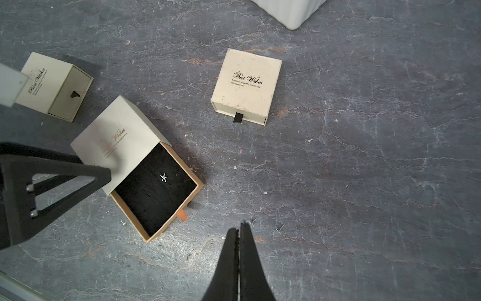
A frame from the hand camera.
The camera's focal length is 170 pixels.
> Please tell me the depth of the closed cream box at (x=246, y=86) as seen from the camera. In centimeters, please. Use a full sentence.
Along the camera's viewing axis, the closed cream box at (x=246, y=86) is 23.5 cm out.
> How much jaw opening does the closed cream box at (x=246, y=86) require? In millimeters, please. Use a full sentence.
The closed cream box at (x=246, y=86) is approximately 82 mm in width.
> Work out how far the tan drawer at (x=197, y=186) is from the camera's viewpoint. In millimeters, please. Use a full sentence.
Looking through the camera, the tan drawer at (x=197, y=186) is about 233 mm away.
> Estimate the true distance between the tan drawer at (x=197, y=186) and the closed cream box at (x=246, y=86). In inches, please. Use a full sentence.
In the real scene, the tan drawer at (x=197, y=186) and the closed cream box at (x=246, y=86) are separated by 5.7 in, point to point.
